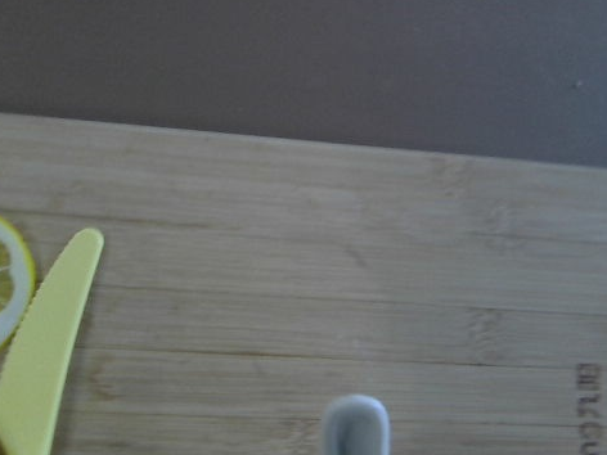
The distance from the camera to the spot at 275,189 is 270 mm.
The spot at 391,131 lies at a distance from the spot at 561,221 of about 92 mm.
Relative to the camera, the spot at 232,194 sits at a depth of 267 mm.
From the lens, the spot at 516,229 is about 280 mm away.
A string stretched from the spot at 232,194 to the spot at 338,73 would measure 81 mm.
